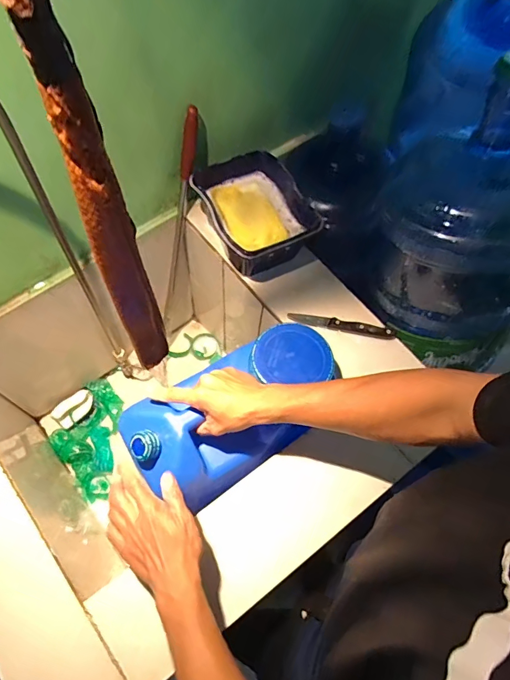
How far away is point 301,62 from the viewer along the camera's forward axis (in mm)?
875

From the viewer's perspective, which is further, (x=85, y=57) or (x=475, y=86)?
(x=475, y=86)

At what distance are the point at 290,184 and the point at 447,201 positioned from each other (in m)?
0.28

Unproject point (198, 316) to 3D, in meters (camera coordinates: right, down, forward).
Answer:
(-0.155, -0.049, 1.101)

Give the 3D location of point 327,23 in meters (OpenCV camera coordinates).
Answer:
(0.117, -0.523, 0.809)

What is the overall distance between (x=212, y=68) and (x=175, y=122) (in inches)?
8.92

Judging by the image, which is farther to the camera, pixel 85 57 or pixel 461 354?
pixel 461 354

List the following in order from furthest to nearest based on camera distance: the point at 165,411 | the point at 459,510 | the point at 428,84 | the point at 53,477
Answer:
the point at 53,477 → the point at 428,84 → the point at 165,411 → the point at 459,510

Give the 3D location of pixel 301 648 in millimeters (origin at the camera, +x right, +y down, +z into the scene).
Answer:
(64, 422, 494)

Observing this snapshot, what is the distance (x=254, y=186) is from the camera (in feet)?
2.58

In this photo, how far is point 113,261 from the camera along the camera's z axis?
1.519ft

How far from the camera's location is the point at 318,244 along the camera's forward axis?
0.92m

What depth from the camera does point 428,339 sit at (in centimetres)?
70.8

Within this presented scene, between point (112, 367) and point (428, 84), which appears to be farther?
point (112, 367)

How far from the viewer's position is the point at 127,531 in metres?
0.42

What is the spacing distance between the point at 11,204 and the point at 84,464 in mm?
561

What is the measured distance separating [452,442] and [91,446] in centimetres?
78.3

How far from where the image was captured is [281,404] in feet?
1.61

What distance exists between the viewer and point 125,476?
44.6cm

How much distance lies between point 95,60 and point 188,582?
2.204 feet

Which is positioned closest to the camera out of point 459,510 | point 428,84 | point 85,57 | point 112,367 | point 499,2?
point 459,510

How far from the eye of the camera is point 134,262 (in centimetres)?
48.7

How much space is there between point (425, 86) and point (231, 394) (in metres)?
0.62
